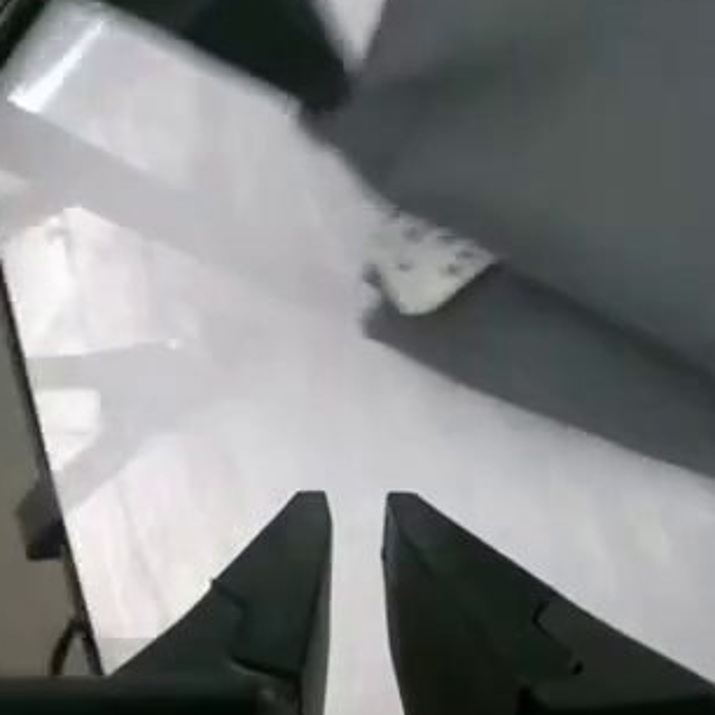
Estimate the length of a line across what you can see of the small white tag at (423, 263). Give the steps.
Real span ≈ 2.9 cm
Endpoints: (403, 311), (439, 229)
Span in the image = sqrt((439 - 403)^2 + (311 - 229)^2) = 90 px
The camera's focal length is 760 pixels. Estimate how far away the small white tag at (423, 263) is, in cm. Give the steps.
Distance = focal length * real span / span in the image = 760 * 2.9 / 90 = 24.5 cm
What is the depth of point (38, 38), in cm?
44.0
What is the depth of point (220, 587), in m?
0.073
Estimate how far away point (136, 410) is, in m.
0.330
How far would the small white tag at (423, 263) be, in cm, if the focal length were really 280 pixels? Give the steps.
Distance = focal length * real span / span in the image = 280 * 2.9 / 90 = 9.0 cm
